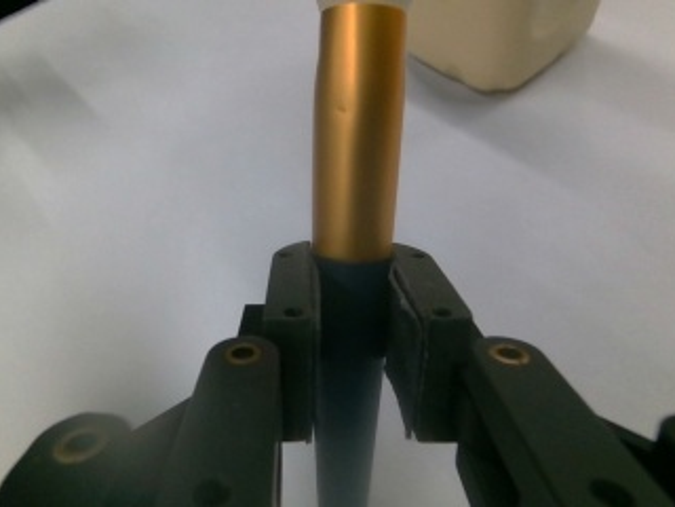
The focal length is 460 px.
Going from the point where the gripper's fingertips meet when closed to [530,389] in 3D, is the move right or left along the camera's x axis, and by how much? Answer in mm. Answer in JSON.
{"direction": "right", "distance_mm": 25}

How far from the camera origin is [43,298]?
0.22 metres

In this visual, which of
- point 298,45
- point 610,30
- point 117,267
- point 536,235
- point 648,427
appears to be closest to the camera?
point 648,427

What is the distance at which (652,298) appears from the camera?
0.582ft

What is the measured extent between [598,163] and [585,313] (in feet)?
0.25

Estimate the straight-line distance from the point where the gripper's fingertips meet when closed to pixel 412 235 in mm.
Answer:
101

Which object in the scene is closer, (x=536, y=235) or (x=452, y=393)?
(x=452, y=393)

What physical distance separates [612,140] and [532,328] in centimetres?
10.4

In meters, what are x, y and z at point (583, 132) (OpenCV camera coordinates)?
(0.116, -0.057, 0.223)

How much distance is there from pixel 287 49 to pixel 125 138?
0.12 m

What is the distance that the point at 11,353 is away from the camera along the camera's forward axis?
0.20 m

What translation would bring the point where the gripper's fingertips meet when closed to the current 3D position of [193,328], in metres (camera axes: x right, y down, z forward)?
(-0.065, 0.025, 0.085)

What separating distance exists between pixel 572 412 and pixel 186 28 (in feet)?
1.18

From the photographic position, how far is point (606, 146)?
217 millimetres

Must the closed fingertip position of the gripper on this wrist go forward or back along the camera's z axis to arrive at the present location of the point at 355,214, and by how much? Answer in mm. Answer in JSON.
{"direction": "back", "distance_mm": 34}

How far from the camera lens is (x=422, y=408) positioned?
0.08 metres

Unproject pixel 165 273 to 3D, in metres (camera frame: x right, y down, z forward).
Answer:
(-0.083, 0.010, 0.216)

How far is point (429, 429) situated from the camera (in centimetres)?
7.8

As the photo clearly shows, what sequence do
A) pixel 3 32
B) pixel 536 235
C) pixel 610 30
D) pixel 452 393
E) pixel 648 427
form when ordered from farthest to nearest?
pixel 3 32 → pixel 610 30 → pixel 536 235 → pixel 648 427 → pixel 452 393

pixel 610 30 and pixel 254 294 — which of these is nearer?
pixel 254 294

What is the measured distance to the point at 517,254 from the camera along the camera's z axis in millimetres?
194

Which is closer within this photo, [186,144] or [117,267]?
[117,267]

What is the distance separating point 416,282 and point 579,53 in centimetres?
23.2

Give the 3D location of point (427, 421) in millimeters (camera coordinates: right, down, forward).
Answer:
(15, 28, 77)

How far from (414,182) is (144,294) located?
0.457 feet

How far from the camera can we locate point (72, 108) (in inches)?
11.83

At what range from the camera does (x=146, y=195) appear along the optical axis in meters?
0.25
